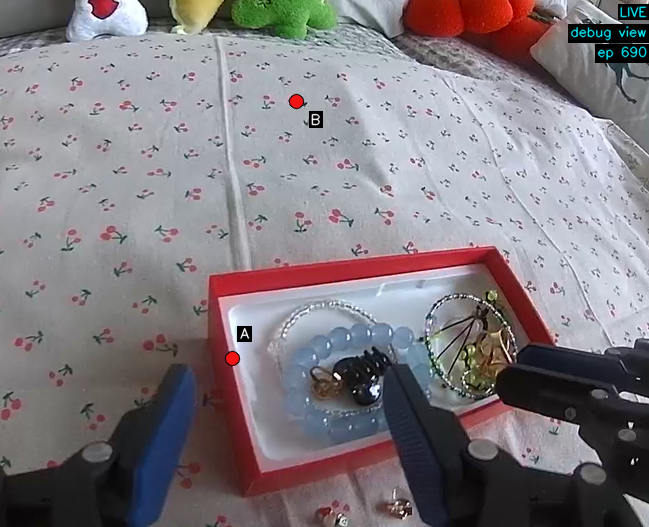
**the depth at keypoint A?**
15.1 cm.

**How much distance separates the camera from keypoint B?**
36.1 cm.

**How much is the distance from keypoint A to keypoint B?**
28.4 cm.

